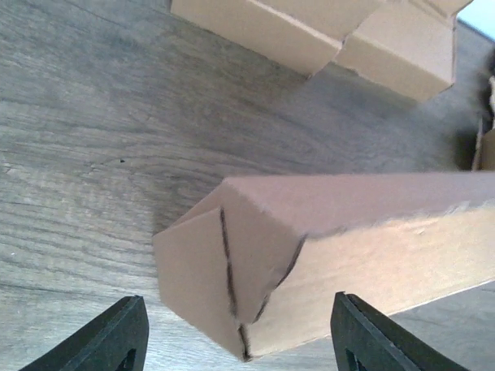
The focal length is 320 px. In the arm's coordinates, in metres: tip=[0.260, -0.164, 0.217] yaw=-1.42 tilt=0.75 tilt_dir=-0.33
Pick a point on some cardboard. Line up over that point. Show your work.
Cardboard: at (249, 23)
Where the gripper would land: (148, 283)
Error right in the image ~ 0.086 m
Error up in the image ~ 0.264 m
Image right, in the arm's axes = (cos(yaw), sin(yaw)) = (cos(-1.42), sin(-1.42)) = (0.150, -0.989)
Image up, in the arm's axes = (-sin(yaw), cos(yaw)) = (0.989, 0.150)
Move = error right * image right + error up * image up = 0.086 * (0.150, -0.989) + 0.264 * (0.989, 0.150) = (0.274, -0.045) m
New position = tip + move = (0.260, -0.164) + (0.274, -0.045) = (0.534, -0.209) m
Length of the move = sqrt(0.274**2 + (-0.045)**2) = 0.278 m
Lined up before moving (within 0.02 m)? 0.278 >= 0.02, so no
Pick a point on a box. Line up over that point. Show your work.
Box: at (335, 18)
Where the gripper would land: (148, 283)
Error right in the image ~ 0.155 m
Error up in the image ~ 0.252 m
Image right, in the arm's axes = (cos(yaw), sin(yaw)) = (cos(-1.42), sin(-1.42)) = (0.150, -0.989)
Image up, in the arm's axes = (-sin(yaw), cos(yaw)) = (0.989, 0.150)
Move = error right * image right + error up * image up = 0.155 * (0.150, -0.989) + 0.252 * (0.989, 0.150) = (0.272, -0.115) m
New position = tip + move = (0.260, -0.164) + (0.272, -0.115) = (0.532, -0.279) m
Length of the move = sqrt(0.272**2 + (-0.115)**2) = 0.295 m
Lined up before moving (within 0.02 m)? 0.295 >= 0.02, so no
